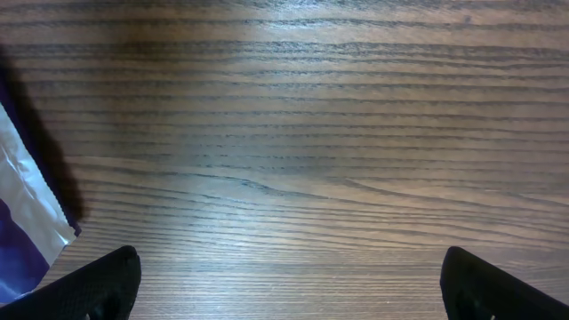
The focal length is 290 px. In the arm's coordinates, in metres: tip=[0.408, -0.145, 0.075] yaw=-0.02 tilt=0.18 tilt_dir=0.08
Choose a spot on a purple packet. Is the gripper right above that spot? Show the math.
Purple packet: pixel (38, 232)
Spot straight below the gripper: (259, 159)
Offset right in the picture ≈ -0.102 m
Offset up in the picture ≈ -0.012 m
Picture right, in the arm's axes = (cos(yaw), sin(yaw)) = (cos(-0.02), sin(-0.02)) = (1.000, -0.020)
Picture up, in the arm's axes = (-sin(yaw), cos(yaw)) = (0.020, 1.000)
Move = offset right × picture right + offset up × picture up = -0.102 × (1.000, -0.020) + (-0.012) × (0.020, 1.000) = (-0.102, -0.010) m
Target = tip + move = (0.408, -0.145) + (-0.102, -0.010) = (0.306, -0.155) m
Distance to move = √((-0.102)² + (-0.010)²) = 0.102 m
Lined up (within 0.02 m)? 0.102 ≥ 0.02, so no
